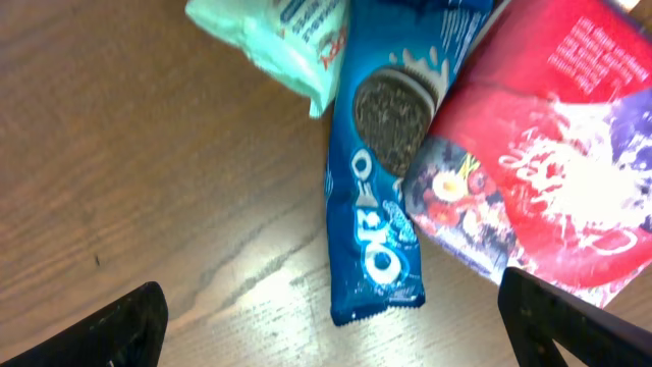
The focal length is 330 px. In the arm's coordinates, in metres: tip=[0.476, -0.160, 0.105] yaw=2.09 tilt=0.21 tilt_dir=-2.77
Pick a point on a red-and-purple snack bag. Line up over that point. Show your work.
Red-and-purple snack bag: at (528, 185)
Where the gripper would land: (318, 199)
Error right in the picture ≈ 0.090 m
Error up in the picture ≈ 0.022 m
Picture right, in the arm's axes = (cos(yaw), sin(yaw)) = (cos(2.09), sin(2.09)) = (-0.496, 0.868)
Picture up, in the arm's axes = (-sin(yaw), cos(yaw)) = (-0.868, -0.496)
Move = error right · picture right + error up · picture up = 0.090 · (-0.496, 0.868) + 0.022 · (-0.868, -0.496) = (-0.064, 0.067) m
Goal = tip + move = (0.476, -0.160) + (-0.064, 0.067) = (0.412, -0.093) m
Length of the move = √((-0.064)² + 0.067²) = 0.093 m
Lined up before moving (within 0.02 m)? 0.093 ≥ 0.02, so no
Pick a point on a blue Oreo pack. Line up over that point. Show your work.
Blue Oreo pack: at (411, 39)
Where the gripper would land: (318, 199)
Error right in the picture ≈ 0.038 m
Error up in the picture ≈ 0.083 m
Picture right, in the arm's axes = (cos(yaw), sin(yaw)) = (cos(2.09), sin(2.09)) = (-0.496, 0.868)
Picture up, in the arm's axes = (-sin(yaw), cos(yaw)) = (-0.868, -0.496)
Move = error right · picture right + error up · picture up = 0.038 · (-0.496, 0.868) + 0.083 · (-0.868, -0.496) = (-0.091, -0.008) m
Goal = tip + move = (0.476, -0.160) + (-0.091, -0.008) = (0.385, -0.168) m
Length of the move = √((-0.091)² + (-0.008)²) = 0.091 m
Lined up before moving (within 0.02 m)? 0.091 ≥ 0.02, so no
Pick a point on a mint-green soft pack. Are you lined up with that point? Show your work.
Mint-green soft pack: at (288, 32)
Where the gripper would land: (318, 199)
Error right in the picture ≈ -0.014 m
Error up in the picture ≈ 0.089 m
Picture right, in the arm's axes = (cos(yaw), sin(yaw)) = (cos(2.09), sin(2.09)) = (-0.496, 0.868)
Picture up, in the arm's axes = (-sin(yaw), cos(yaw)) = (-0.868, -0.496)
Move = error right · picture right + error up · picture up = -0.014 · (-0.496, 0.868) + 0.089 · (-0.868, -0.496) = (-0.070, -0.056) m
Goal = tip + move = (0.476, -0.160) + (-0.070, -0.056) = (0.406, -0.216) m
Length of the move = √((-0.070)² + (-0.056)²) = 0.090 m
Lined up (within 0.02 m)? 0.090 ≥ 0.02, so no
